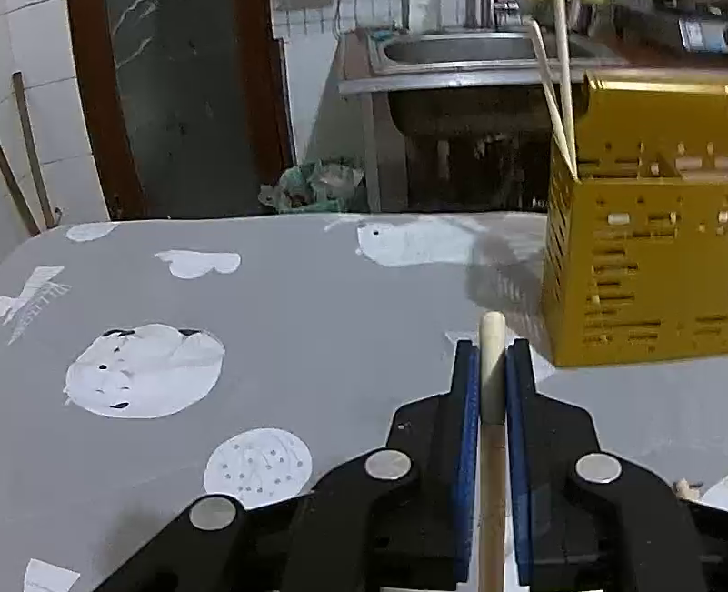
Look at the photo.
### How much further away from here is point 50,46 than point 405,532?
Subtracting the depth of point 405,532 from that of point 50,46 gives 1308 millimetres.

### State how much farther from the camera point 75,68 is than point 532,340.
The depth gap between point 532,340 and the farther point 75,68 is 1077 millimetres.

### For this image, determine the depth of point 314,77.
The distance from the camera to point 314,77 is 1476 millimetres.

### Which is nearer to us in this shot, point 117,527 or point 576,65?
From the camera's viewpoint, the closer of point 117,527 and point 576,65 is point 117,527.

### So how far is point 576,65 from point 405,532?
The distance of point 576,65 from point 405,532 is about 1067 millimetres.

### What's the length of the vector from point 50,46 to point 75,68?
The straight-line distance between point 50,46 and point 75,68 is 114 millimetres.

